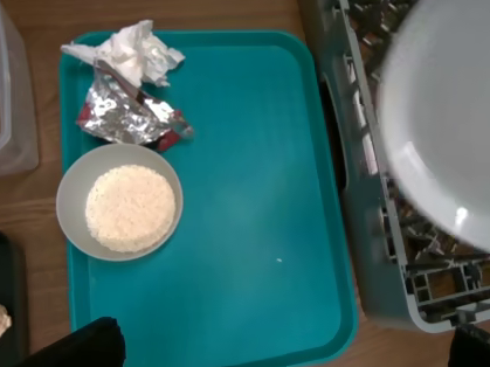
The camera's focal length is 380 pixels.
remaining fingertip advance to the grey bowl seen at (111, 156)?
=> 30.7 centimeters.
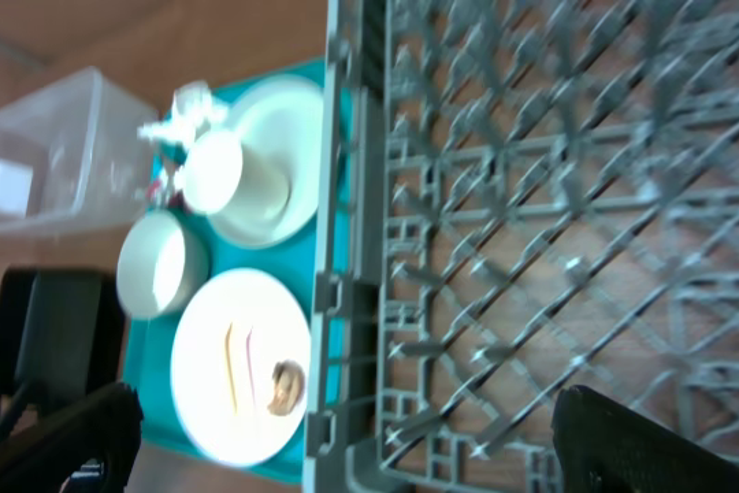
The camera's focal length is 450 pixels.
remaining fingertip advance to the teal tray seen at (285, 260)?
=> 33.7 centimeters.
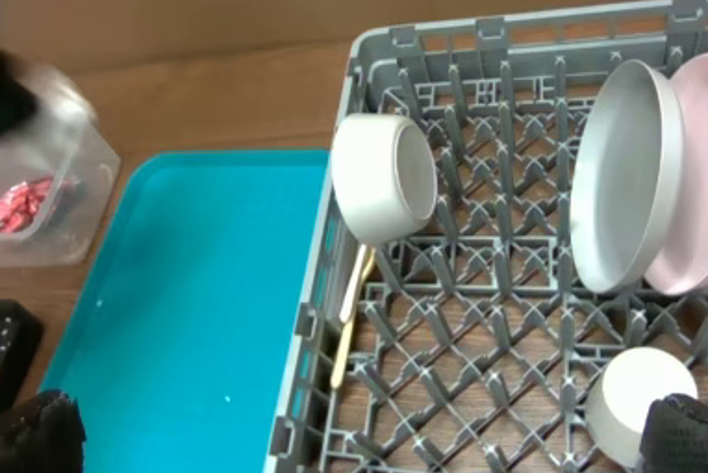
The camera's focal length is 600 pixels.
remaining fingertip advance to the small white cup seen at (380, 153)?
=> 37.6 centimeters.
